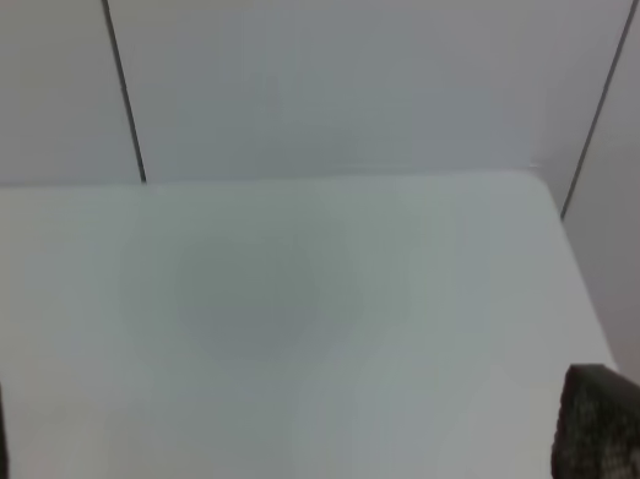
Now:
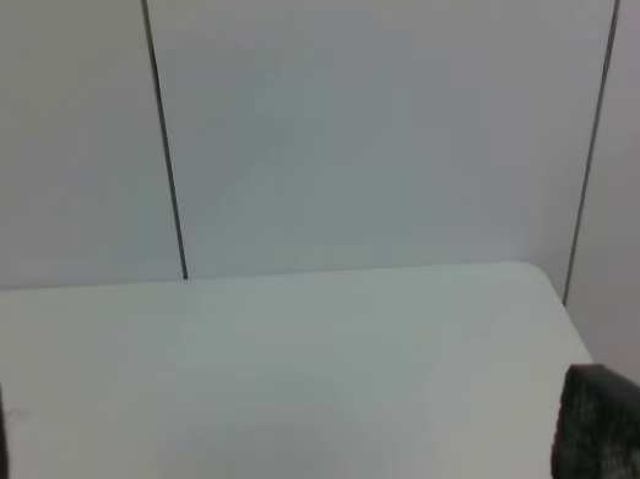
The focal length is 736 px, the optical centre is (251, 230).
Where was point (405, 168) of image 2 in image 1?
[399, 66]
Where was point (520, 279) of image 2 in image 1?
[520, 193]
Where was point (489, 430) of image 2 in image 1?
[471, 385]
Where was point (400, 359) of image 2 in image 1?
[378, 293]
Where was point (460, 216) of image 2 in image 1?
[459, 120]
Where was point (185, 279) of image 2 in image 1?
[143, 183]
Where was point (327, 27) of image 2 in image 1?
out of view
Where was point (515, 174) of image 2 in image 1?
[529, 75]
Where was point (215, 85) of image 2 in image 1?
out of view
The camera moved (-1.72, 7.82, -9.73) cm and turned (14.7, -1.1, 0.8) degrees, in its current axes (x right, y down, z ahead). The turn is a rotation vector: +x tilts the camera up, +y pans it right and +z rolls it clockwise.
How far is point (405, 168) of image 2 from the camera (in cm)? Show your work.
Same point in image 1: (399, 66)
Lens distortion: small
Corrected for the turn = (399, 66) rotated by (-14.7, 1.1, -0.8) degrees = (409, 255)
Parallax in y = 255 - 168 = 87 px
Pixels from centre = 255 - 230 = 25 px
Depth = (focal length · move down - pixels from centre · move ahead) / parallax = (736 · 7.82 - 25 · (-9.73)) / 87 = (5755.52 - (-243.25)) / 87 = 5998.77 / 87 = 69.0 cm
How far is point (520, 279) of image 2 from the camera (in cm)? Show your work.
Same point in image 1: (520, 193)
Lens distortion: small
Corrected for the turn = (520, 193) rotated by (-14.7, 1.1, -0.8) degrees = (542, 380)
Parallax in y = 380 - 279 = 101 px
Pixels from centre = 380 - 230 = 150 px
Depth = (focal length · move down - pixels from centre · move ahead) / parallax = (736 · 7.82 - 150 · (-9.73)) / 101 = (5755.52 - (-1459.5)) / 101 = 7215.02 / 101 = 71.4 cm
